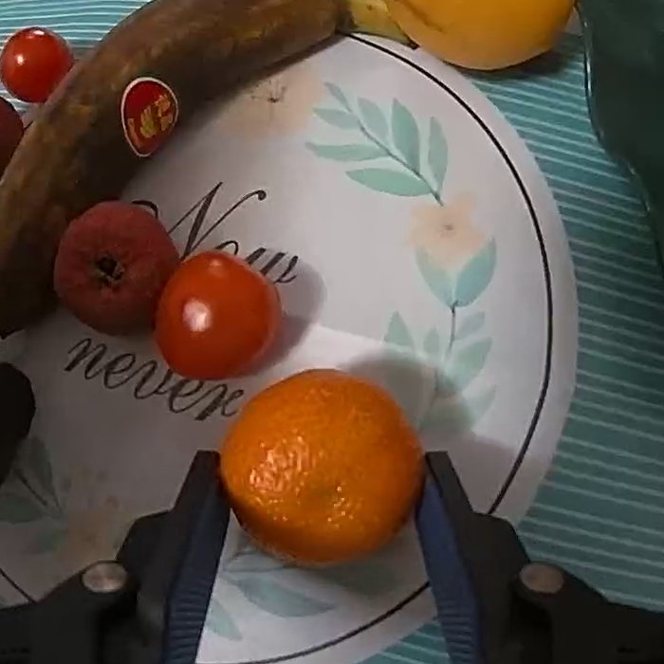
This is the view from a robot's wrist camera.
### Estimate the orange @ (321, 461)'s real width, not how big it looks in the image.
Looks like 38 mm.

